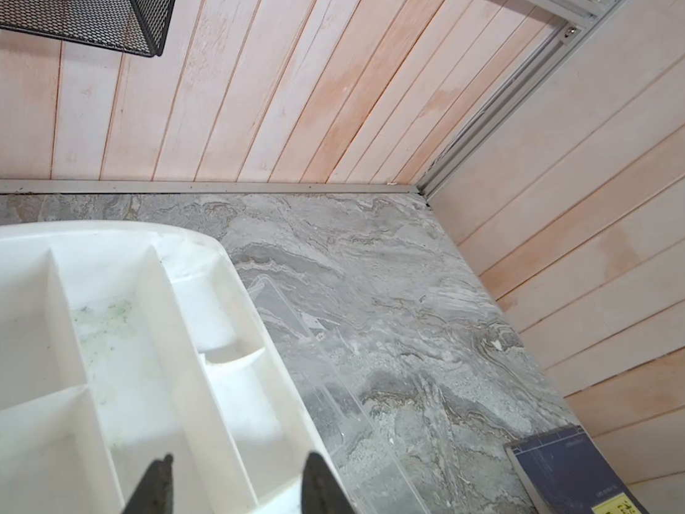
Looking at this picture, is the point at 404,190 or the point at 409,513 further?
the point at 404,190

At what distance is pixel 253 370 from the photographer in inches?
9.36

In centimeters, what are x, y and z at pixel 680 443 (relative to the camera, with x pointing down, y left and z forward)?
(24.8, -46.7, 76.2)

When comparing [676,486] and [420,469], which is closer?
[420,469]

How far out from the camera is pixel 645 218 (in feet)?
2.473

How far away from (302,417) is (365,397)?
1.077 feet

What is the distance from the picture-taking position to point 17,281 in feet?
0.515

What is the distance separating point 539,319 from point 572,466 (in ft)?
0.823

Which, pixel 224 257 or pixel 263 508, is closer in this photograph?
pixel 263 508

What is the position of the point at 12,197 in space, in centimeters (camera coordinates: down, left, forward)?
(-6.4, 38.0, 40.4)

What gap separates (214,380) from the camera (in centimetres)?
22.1

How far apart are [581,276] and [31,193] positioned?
84.8 centimetres

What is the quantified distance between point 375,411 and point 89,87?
19.49 inches

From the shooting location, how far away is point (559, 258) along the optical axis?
83.4 centimetres

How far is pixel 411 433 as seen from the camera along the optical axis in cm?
55.8

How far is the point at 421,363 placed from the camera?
637 millimetres

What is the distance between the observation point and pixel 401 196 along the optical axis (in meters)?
0.867

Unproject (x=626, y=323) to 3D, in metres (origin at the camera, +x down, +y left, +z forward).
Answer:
(0.092, -0.419, 0.785)

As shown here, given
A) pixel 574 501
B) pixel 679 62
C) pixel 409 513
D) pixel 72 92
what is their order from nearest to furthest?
pixel 72 92 < pixel 409 513 < pixel 574 501 < pixel 679 62

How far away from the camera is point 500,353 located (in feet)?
2.464

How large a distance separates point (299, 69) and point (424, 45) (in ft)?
0.676

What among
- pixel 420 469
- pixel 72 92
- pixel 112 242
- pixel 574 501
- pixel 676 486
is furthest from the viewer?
pixel 676 486

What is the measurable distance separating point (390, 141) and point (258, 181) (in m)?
0.262
